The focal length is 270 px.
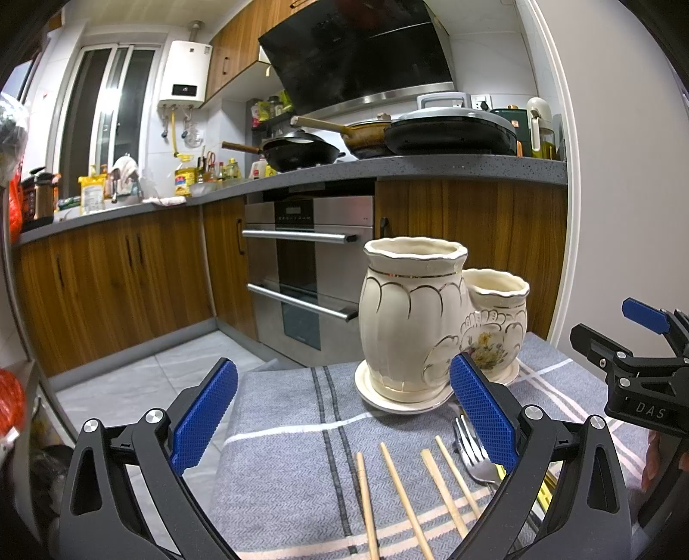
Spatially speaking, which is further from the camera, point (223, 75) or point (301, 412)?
point (223, 75)

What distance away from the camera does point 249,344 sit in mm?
1236

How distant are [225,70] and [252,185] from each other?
1.157 m

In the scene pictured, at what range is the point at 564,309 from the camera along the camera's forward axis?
1.032 feet

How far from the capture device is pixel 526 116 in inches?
22.15

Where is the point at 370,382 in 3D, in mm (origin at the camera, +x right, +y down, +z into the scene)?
(25, 96, 246)

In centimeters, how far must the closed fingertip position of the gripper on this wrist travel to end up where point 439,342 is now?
9.1

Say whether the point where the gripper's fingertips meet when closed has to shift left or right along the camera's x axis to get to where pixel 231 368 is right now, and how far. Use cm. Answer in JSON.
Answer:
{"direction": "left", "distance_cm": 4.9}

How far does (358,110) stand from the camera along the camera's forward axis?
1.143m

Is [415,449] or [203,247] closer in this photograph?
[415,449]

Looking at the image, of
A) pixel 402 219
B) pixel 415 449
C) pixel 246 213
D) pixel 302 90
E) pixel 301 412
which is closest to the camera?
pixel 415 449

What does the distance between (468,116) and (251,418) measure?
1.916ft

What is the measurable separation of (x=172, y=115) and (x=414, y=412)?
213.9cm

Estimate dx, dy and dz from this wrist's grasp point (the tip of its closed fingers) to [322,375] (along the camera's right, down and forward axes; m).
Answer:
(-0.025, 0.067, 0.155)

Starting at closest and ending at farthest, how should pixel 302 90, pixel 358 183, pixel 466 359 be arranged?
pixel 466 359 < pixel 358 183 < pixel 302 90

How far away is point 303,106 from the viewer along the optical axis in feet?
4.037

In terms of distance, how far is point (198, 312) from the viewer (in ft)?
4.401

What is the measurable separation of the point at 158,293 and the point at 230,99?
4.550ft

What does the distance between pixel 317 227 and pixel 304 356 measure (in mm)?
478

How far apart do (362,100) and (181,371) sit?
157.1 centimetres

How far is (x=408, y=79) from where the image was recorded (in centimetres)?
86.5

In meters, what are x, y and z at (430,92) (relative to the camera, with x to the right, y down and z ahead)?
(0.365, -0.816, 0.868)

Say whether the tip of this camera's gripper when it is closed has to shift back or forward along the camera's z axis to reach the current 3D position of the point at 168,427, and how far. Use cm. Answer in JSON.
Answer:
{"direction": "back", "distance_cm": 7.0}

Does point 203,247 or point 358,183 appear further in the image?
point 203,247

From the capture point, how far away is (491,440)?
6.6cm

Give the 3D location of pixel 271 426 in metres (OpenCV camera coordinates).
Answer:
(-0.067, 0.129, 0.210)

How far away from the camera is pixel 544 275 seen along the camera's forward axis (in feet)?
1.341
